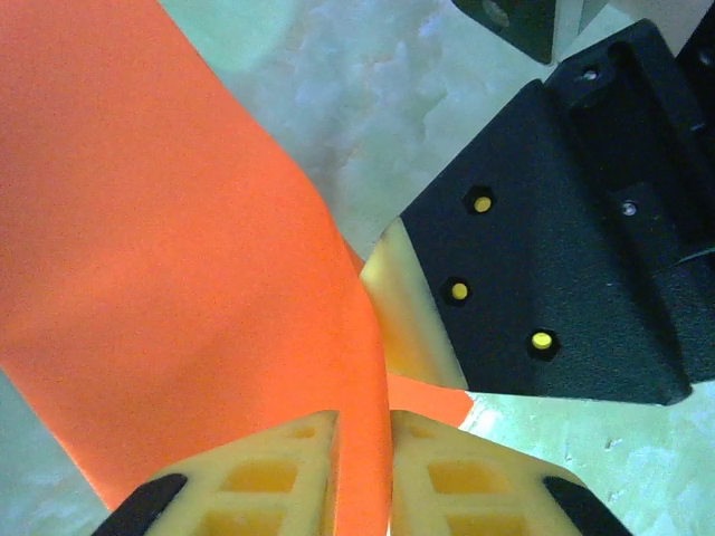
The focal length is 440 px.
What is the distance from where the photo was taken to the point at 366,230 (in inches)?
6.10

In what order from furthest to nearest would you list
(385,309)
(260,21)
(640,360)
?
(260,21)
(385,309)
(640,360)

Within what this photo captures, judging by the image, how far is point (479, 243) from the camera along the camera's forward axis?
79 millimetres

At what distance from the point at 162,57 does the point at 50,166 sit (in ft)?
0.168

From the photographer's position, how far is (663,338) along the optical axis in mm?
68

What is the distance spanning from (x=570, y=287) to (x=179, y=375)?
4.10 inches

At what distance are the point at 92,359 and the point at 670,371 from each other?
0.132 metres

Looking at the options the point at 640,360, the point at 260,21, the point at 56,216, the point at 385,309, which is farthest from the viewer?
the point at 260,21

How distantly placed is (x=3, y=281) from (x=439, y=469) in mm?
123

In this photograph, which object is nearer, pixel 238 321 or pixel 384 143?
pixel 238 321

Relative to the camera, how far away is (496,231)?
0.078m

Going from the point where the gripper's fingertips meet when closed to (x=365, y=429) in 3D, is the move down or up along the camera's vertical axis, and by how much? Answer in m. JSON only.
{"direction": "down", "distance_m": 0.019}

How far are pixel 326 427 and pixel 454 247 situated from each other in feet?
0.133

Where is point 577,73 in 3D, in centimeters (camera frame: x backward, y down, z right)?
(-7.8, -3.5, 3.9)

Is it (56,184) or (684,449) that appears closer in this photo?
(56,184)

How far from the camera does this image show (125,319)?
0.406 ft

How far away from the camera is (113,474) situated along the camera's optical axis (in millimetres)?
114

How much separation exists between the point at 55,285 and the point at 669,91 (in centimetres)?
14.8

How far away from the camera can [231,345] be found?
131 mm

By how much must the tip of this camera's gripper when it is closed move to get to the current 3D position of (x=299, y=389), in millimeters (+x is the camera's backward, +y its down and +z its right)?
(-38, 7, -19)

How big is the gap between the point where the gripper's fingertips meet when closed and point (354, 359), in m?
0.044

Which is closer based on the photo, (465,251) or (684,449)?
(465,251)

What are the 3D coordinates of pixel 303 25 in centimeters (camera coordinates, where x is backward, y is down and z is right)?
(-16.9, -9.4, -2.1)

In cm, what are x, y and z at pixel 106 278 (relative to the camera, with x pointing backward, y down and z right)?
(-12.5, 0.3, -7.2)

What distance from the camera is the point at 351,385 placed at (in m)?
0.136

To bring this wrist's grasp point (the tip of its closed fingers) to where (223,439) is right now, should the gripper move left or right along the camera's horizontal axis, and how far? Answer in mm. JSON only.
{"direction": "left", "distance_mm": 39}

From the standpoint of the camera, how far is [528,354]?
0.076 meters
